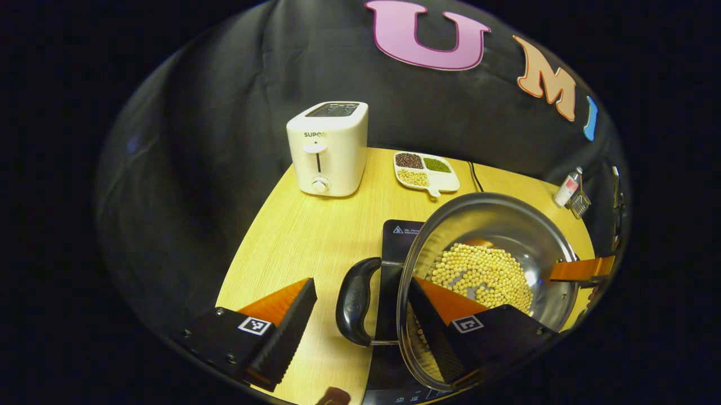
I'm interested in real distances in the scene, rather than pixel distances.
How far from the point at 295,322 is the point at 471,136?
57.3 cm

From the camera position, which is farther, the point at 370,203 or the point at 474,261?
the point at 370,203

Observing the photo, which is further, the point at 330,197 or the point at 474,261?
the point at 330,197

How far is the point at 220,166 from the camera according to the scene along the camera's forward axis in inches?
14.36

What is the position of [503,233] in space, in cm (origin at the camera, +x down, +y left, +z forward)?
(4.3, -20.3, 19.5)

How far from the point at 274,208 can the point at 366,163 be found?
255 millimetres

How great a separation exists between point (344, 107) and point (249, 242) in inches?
15.09

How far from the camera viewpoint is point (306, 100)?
392 mm

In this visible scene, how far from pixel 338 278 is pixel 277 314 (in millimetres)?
165

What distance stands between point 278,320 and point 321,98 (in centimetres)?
51.2

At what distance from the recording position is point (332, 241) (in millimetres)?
286

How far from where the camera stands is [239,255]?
0.25 m

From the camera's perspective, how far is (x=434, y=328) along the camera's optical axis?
7.9 cm

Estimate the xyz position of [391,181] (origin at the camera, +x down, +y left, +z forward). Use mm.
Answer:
(-64, -68, 397)

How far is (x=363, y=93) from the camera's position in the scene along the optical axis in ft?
1.22

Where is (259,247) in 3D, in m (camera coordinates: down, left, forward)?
(0.079, 0.174, 0.266)

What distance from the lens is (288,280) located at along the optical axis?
0.23 m

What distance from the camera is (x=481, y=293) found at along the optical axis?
0.16 metres

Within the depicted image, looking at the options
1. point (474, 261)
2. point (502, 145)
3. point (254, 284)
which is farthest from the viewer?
point (502, 145)

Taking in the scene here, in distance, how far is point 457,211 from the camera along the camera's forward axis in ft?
0.57

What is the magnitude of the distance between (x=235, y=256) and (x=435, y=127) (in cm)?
56.9

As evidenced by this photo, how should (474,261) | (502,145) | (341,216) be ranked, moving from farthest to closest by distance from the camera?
1. (502,145)
2. (341,216)
3. (474,261)

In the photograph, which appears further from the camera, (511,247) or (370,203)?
(370,203)
